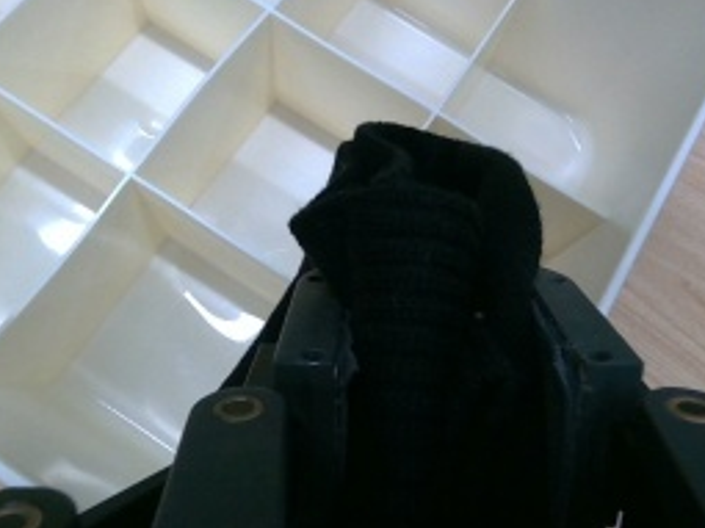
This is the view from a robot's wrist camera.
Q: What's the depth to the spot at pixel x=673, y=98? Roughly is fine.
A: 18 centimeters
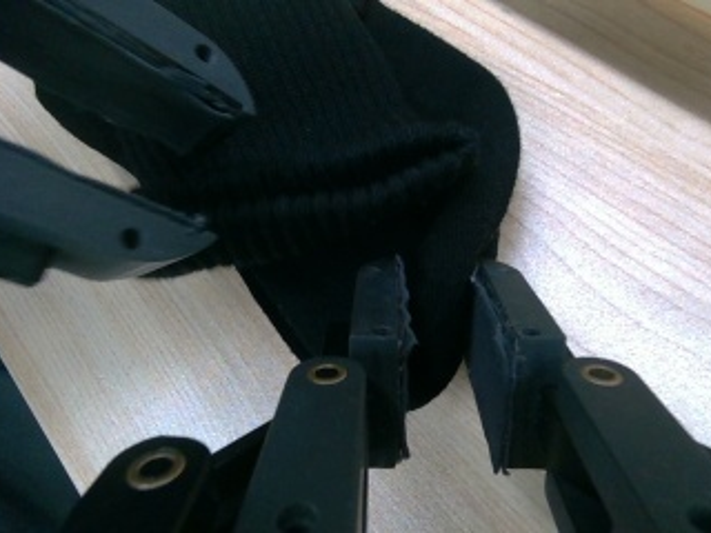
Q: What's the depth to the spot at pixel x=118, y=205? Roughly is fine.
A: 7 centimeters
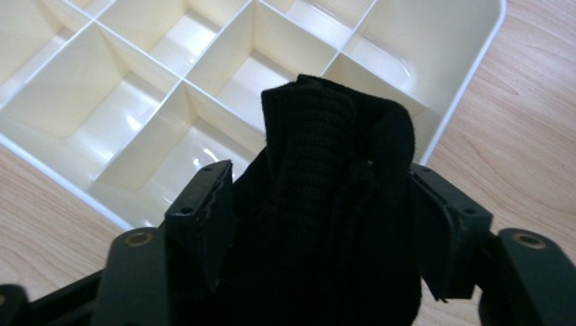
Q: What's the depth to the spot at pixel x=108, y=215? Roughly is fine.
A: 10 centimeters
